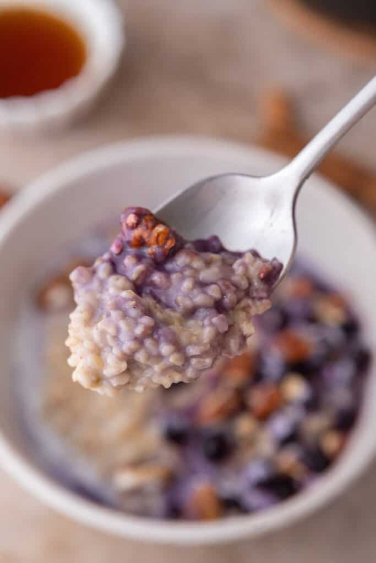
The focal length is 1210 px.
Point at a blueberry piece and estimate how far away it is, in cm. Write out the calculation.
Pixel: (281, 486)
Opposite edges: (263, 483), (298, 489)
Span in pixels = sqrt((298 - 263)**2 + (489 - 483)**2) = 36 px
True span ~ 1.2 cm
Distance from the camera = focal length * true span / span in pixels = 1210 * 1.2 / 36 = 40.3 cm
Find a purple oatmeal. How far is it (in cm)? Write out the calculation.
Pixel: (206, 417)
Opposite edges: (33, 450), (363, 380)
Span in pixels = sqrt((363 - 33)**2 + (450 - 380)**2) = 337 px
True span ~ 12.2 cm
Distance from the camera = focal length * true span / span in pixels = 1210 * 12.2 / 337 = 43.8 cm
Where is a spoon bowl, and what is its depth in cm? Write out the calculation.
Pixel: (239, 214)
Opposite edges: (164, 203), (294, 221)
Span in pixels = sqrt((294 - 164)**2 + (221 - 203)**2) = 131 px
True span ~ 3.8 cm
Distance from the camera = focal length * true span / span in pixels = 1210 * 3.8 / 131 = 35.1 cm
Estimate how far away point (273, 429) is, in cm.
43.6
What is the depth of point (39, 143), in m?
0.476
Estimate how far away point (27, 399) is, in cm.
44.2
